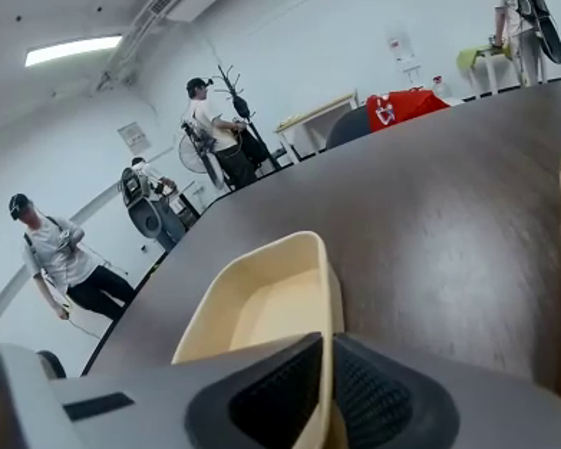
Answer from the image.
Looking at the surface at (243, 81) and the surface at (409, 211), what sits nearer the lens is the surface at (409, 211).
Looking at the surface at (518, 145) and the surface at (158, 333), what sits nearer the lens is the surface at (518, 145).
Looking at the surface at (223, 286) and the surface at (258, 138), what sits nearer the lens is the surface at (223, 286).
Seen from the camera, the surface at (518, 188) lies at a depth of 0.120 m.
